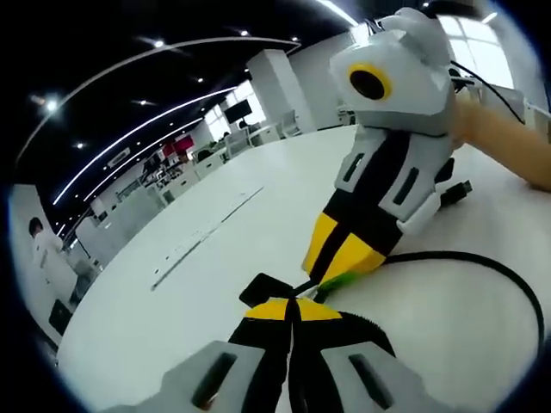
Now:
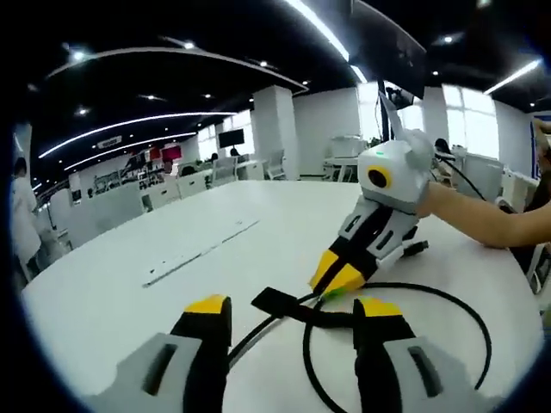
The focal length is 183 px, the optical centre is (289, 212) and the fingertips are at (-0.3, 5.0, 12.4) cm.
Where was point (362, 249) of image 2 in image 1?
[373, 207]
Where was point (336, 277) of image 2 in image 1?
[336, 256]
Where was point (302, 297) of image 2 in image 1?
[299, 286]
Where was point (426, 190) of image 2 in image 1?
[452, 98]
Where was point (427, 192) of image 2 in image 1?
[453, 102]
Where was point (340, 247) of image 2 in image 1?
[339, 206]
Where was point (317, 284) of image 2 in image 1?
[312, 268]
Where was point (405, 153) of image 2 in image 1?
[399, 39]
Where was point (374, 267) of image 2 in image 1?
[398, 232]
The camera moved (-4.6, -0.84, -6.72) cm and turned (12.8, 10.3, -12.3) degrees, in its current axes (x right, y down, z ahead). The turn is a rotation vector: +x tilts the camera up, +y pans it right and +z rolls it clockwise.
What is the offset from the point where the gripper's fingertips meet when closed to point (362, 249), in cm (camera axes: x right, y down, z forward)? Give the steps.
In image 1: (373, 207)
Lens distortion: small
With the camera's turn undone = (373, 207) rotated by (-12.8, -10.3, 12.3) degrees = (333, 261)
Parallax in x = 333 - 362 = -29 px
Pixels from centre = 333 - 289 = 44 px
Depth = (focal length * move right - pixels from centre * move ahead) / parallax = (183 * (-4.6) - 44 * (-6.72)) / (-29) = (-841.8 - (-295.68)) / (-29) = -546.12 / (-29) = 18.8 cm
Right of the camera: about 8.2 cm
Down from the camera: about 4.1 cm
Offset = (right, down, depth) - fingertips = (8.2, 4.1, 18.8) - (-0.3, 5.0, 12.4) = (8.5, -0.9, 6.4) cm
Would closing now pinch that exact spot? no
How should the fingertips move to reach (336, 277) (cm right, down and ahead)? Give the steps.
In image 1: (336, 256)
Lens distortion: small
With the camera's turn undone = (336, 256) rotated by (-12.8, -10.3, 12.3) degrees = (289, 307)
Parallax in x = 289 - 336 = -47 px
Pixels from centre = 289 - 289 = 0 px
Depth = (focal length * move right - pixels from centre * move ahead) / parallax = (183 * (-4.6) - 0 * (-6.72)) / (-47) = (-841.8 - 0) / (-47) = -841.8 / (-47) = 17.9 cm
Right of the camera: about 4.9 cm
Down from the camera: about 6.8 cm
Offset = (right, down, depth) - fingertips = (4.9, 6.8, 17.9) - (-0.3, 5.0, 12.4) = (5.2, 1.8, 5.5) cm
Would closing now pinch that exact spot? no
